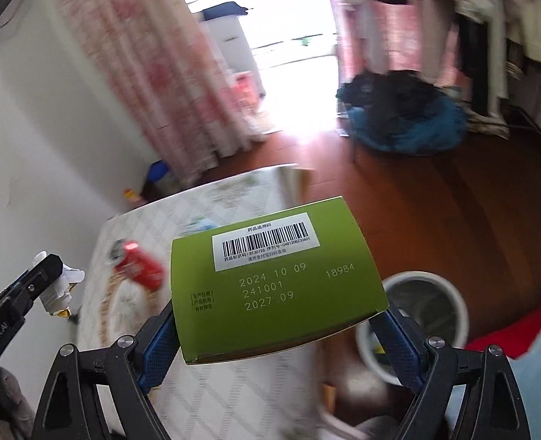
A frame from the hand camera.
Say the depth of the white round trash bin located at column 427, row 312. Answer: 18.9 inches
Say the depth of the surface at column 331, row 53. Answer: 76.1 inches
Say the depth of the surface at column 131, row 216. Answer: 22.1 inches
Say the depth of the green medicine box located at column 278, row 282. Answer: 3.6 inches
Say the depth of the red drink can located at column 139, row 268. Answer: 13.8 inches
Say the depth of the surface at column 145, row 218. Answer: 21.0 inches
